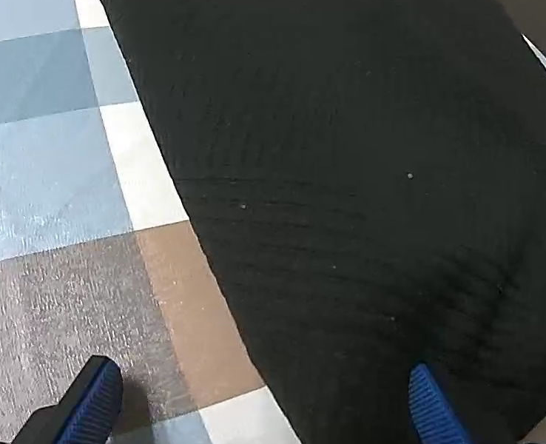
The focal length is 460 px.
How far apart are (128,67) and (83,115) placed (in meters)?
0.037

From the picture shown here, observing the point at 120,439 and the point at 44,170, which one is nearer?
the point at 120,439

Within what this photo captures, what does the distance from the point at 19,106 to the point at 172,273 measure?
0.383 ft

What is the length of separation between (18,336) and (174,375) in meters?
0.057

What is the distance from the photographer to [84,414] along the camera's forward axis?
0.092m

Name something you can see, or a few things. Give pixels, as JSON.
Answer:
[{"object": "black ribbed garment", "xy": [336, 110]}]

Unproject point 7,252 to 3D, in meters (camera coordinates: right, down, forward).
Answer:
(-0.100, 0.011, 0.152)

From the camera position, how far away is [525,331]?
16.9 cm

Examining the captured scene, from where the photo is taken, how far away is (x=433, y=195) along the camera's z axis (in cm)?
18.8

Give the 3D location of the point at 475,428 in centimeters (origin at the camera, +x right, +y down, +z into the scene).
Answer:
(4.2, 4.2, 7.9)

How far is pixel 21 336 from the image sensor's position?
0.137 m

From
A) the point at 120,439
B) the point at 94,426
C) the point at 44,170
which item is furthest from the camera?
the point at 44,170

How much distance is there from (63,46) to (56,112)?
0.187 feet

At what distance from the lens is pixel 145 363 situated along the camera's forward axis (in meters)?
0.145

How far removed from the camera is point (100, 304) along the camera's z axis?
0.153 metres

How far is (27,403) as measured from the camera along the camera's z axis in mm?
124

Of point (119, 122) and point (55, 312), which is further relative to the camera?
point (119, 122)

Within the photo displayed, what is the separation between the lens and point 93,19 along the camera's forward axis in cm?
24.7
